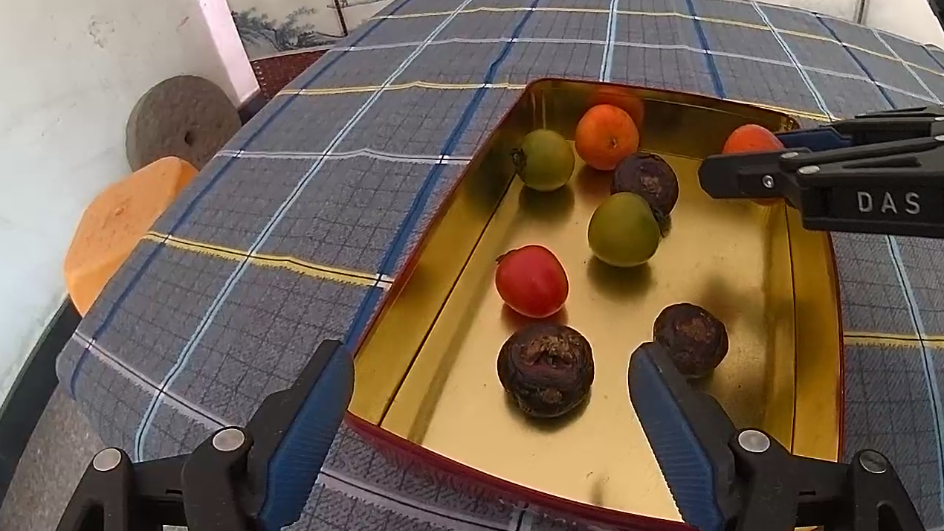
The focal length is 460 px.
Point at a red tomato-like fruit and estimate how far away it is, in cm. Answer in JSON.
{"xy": [530, 277], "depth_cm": 20.0}
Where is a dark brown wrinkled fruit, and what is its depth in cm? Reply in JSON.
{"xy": [546, 361], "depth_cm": 17.0}
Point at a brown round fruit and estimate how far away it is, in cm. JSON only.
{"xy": [641, 173], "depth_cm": 23.9}
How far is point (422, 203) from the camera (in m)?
0.287
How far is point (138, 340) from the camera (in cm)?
23.0
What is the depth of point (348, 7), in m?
1.276
